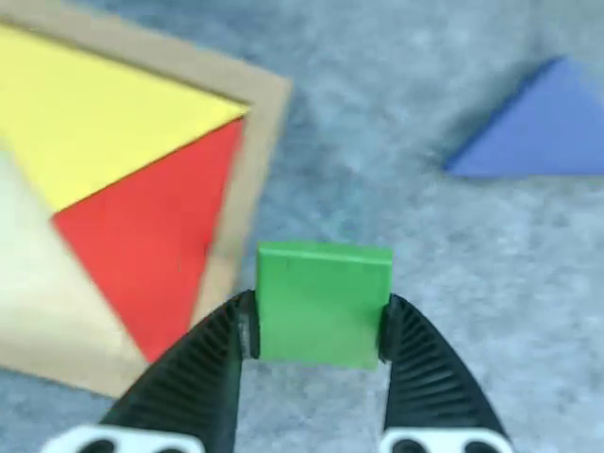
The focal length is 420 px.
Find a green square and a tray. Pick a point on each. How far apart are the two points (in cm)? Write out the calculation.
Green square: pixel (323, 293), depth ~ 11.1 cm
Tray: pixel (266, 103), depth ~ 12.3 cm
Offset in the image plane ~ 5.6 cm
Depth offset = 12.3 - 11.1 = 1.2 cm
Straight-line distance = sqrt(offset in the image plane**2 + depth offset**2) = sqrt(5.6**2 + 1.2**2) = 5.7 cm
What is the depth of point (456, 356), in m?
0.10
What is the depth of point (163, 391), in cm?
8.4
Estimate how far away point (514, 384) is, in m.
0.15
